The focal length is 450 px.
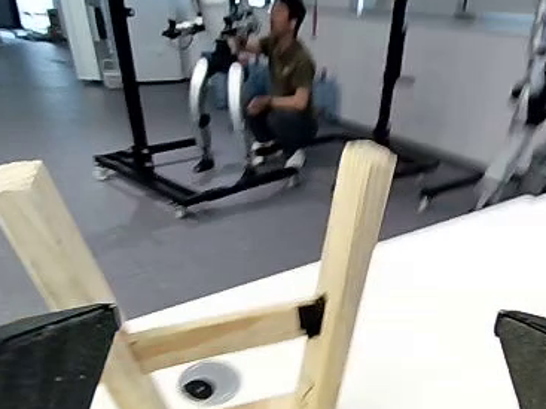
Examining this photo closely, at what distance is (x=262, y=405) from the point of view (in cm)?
36.6

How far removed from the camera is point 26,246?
0.645 feet

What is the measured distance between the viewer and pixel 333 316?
265 mm

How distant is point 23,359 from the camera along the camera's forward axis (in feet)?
0.24

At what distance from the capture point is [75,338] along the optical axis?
8.7 centimetres

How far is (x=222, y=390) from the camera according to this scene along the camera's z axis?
38.8cm

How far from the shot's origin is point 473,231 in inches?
26.39

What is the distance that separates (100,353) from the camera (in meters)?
0.10
